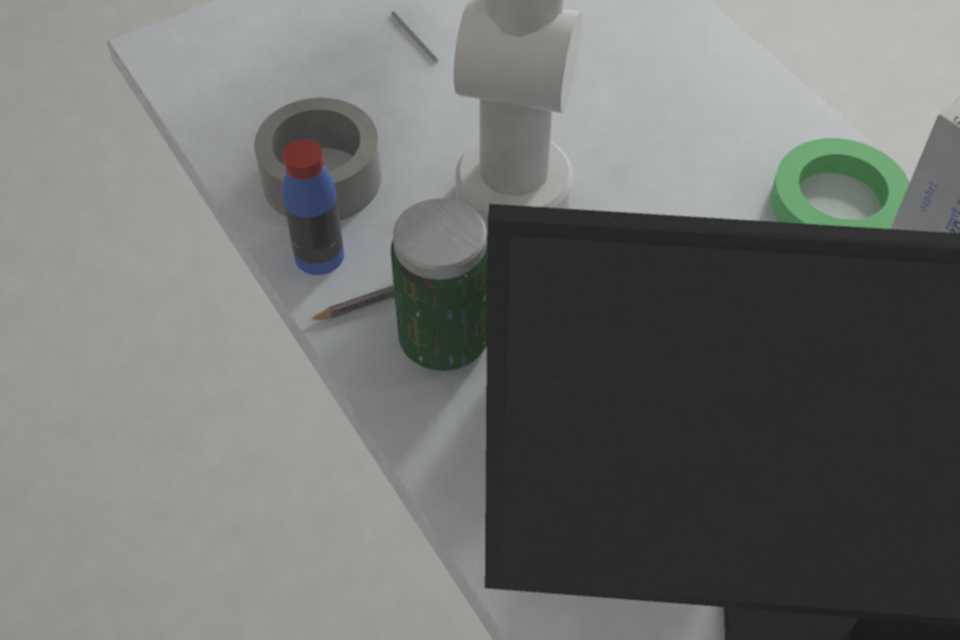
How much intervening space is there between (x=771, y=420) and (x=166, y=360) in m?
1.69

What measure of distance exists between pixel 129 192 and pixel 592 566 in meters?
1.84

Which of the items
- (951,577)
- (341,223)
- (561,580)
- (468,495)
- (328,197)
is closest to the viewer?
(951,577)

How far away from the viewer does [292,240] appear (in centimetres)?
99.0

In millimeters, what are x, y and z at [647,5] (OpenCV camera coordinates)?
(168, -316, 1216)

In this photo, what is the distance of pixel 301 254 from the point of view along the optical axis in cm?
99.4

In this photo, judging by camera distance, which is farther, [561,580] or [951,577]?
[561,580]

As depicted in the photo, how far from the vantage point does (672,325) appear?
49.8cm

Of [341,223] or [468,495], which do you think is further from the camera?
[341,223]

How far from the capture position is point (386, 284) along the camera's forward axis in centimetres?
100.6

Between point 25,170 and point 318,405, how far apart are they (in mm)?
819

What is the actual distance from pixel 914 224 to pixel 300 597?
1.21 meters

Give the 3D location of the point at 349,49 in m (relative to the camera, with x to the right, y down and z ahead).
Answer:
(-0.127, -0.263, 1.177)

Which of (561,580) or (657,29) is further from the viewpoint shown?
(657,29)

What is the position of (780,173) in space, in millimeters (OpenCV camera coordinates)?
(260, -127, 1047)

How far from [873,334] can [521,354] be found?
0.15 meters

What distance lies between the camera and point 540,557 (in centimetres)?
68.3

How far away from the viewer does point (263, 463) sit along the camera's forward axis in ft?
6.49

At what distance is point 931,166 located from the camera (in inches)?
34.14

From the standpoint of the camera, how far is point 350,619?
5.972 ft

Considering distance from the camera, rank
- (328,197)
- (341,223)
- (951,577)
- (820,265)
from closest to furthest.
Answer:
(820,265), (951,577), (328,197), (341,223)

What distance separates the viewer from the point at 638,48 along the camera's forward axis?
1178mm

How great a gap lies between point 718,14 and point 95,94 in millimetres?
1652
